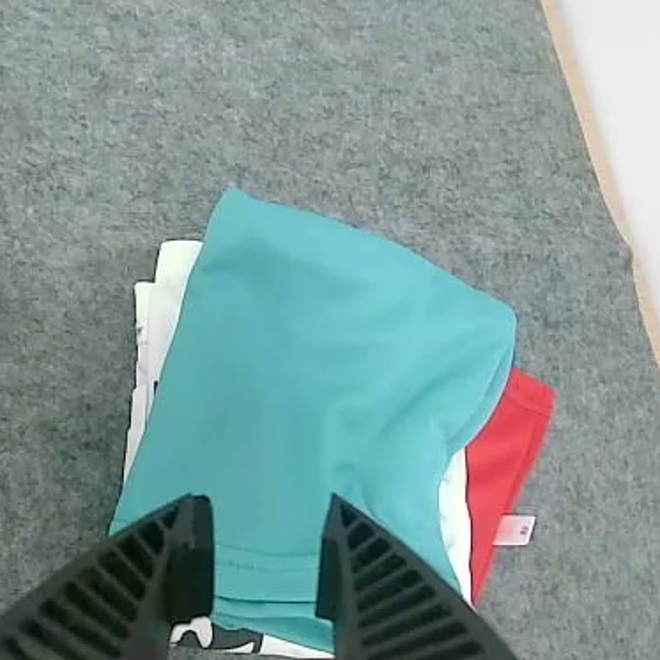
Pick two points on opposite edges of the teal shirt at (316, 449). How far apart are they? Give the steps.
Physical size: about 16.4 cm
Opposite edges: (260, 629), (383, 237)
Size in the image = sqrt((383 - 260)^2 + (629 - 237)^2) = 411 px
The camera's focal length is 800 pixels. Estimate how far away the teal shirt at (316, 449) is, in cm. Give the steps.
Depth = focal length * physical size / size in the image = 800 * 16.4 / 411 = 31.9 cm
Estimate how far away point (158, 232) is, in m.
0.368
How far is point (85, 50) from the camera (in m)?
0.383
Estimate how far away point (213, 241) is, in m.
0.320
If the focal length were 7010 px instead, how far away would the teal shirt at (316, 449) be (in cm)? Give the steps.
Depth = focal length * physical size / size in the image = 7010 * 16.4 / 411 = 279.7 cm
